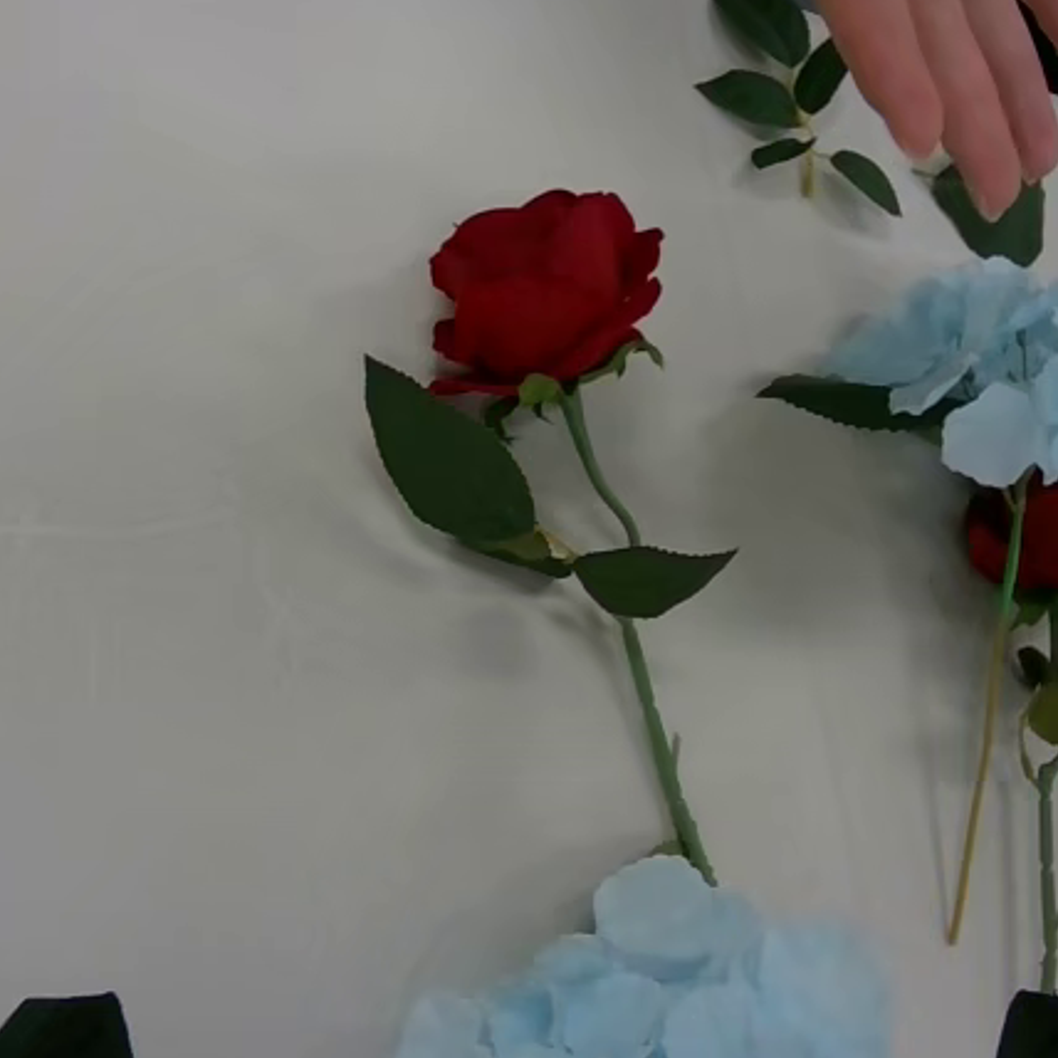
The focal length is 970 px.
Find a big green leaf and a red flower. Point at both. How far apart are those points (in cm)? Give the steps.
Big green leaf: at (456, 475), depth ≈ 31.1 cm
Red flower: at (562, 287), depth ≈ 30.5 cm
Offset across the image ≈ 6.8 cm
Depth offset = 31.1 − 30.5 = 0.6 cm
Distance = √(offset across the image² + depth offset²) = √(6.8² + 0.6²) = 6.8 cm
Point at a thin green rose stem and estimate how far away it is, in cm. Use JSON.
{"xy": [666, 760], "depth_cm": 34.8}
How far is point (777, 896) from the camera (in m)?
0.36
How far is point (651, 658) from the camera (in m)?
0.36
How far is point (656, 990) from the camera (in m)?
0.25
